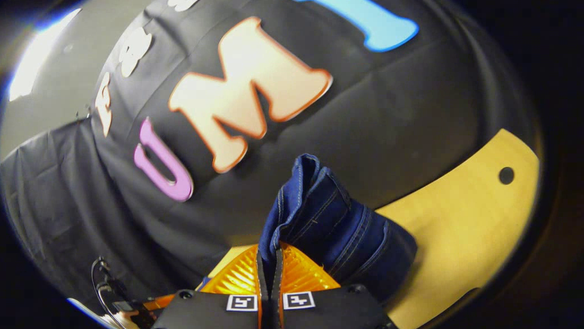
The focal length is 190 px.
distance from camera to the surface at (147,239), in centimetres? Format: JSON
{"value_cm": 73.6}

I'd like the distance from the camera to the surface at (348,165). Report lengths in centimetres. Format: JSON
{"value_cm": 44.1}

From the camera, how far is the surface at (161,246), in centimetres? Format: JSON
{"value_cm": 76.5}

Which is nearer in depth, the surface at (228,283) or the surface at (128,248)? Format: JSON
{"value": "surface at (228,283)"}

